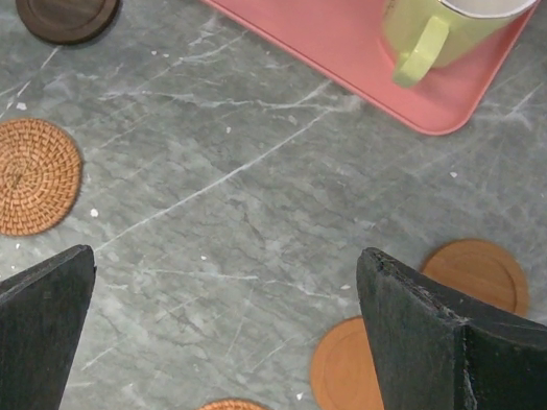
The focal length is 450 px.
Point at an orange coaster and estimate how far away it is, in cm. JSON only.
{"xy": [472, 265], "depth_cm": 36.4}
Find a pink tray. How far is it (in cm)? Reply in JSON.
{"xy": [312, 9], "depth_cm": 38.8}
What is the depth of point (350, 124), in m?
0.380
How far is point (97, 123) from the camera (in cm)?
38.2
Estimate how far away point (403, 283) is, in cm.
10.6
